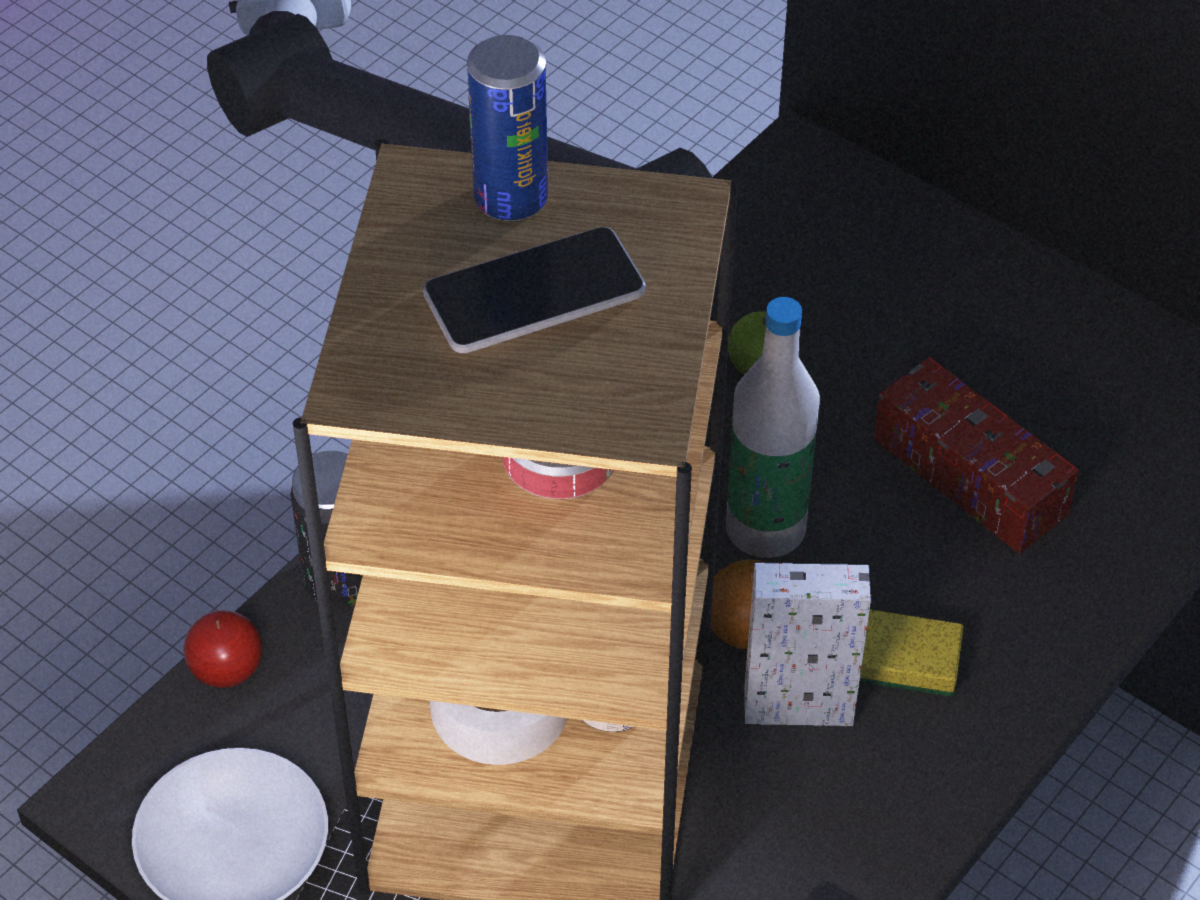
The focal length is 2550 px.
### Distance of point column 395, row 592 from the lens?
1.98 m

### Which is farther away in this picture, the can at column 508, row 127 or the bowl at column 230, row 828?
The bowl

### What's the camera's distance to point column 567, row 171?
1.84 m

